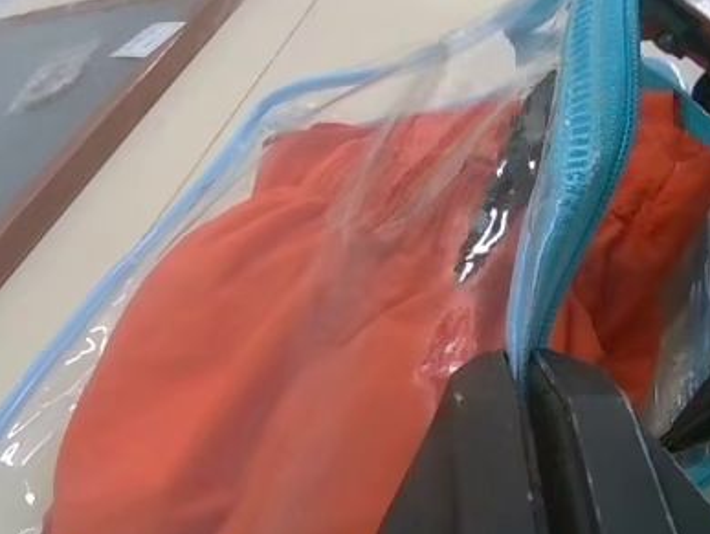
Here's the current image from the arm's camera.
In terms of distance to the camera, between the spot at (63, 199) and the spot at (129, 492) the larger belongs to the spot at (63, 199).
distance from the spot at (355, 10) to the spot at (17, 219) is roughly 0.239 metres
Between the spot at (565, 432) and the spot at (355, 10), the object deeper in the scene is the spot at (355, 10).
